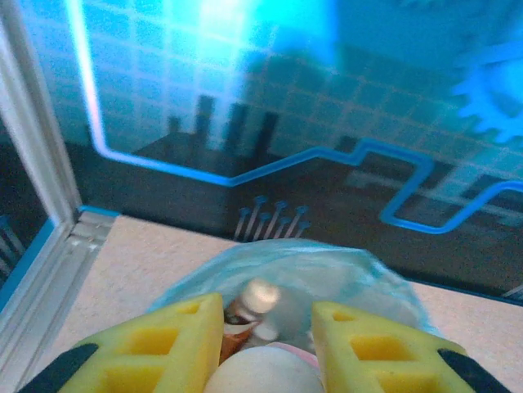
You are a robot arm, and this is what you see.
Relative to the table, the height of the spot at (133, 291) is 0.000m.
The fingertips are 0.440m off the table.
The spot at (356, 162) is 0.251m above the table.
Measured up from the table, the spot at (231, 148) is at 0.219m.
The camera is 0.531m above the table.
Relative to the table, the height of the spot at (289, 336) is 0.158m.
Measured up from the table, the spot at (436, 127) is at 0.337m.
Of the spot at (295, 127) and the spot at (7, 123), the spot at (295, 127) is higher.
